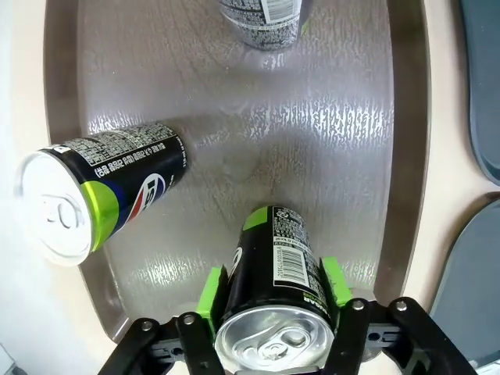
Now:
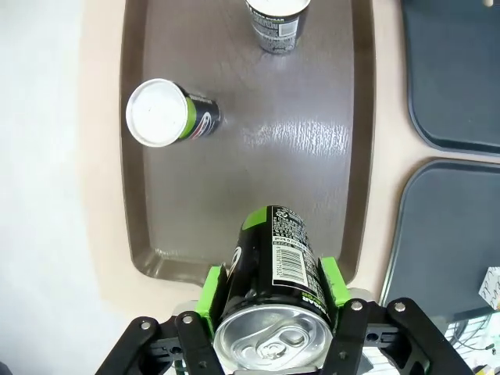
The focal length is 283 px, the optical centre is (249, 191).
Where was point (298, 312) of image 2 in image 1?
moved
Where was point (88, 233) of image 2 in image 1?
[57, 289]
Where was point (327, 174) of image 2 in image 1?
[352, 231]
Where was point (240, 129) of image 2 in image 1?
[219, 173]
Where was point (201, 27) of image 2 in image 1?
[148, 18]
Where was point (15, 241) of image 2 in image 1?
out of view
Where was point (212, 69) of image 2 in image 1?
[170, 83]
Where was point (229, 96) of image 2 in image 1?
[198, 123]
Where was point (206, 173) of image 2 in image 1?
[178, 235]
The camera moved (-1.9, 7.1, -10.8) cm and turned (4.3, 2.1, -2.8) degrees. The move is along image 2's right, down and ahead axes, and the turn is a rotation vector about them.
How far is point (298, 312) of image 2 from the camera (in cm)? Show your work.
In image 1: it moved, so can't triangulate
Estimated depth ≈ 9.5 cm
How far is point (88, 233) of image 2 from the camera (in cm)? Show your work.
In image 1: (57, 289)
Lens distortion: too large to triangulate
Estimated depth ≈ 37.7 cm
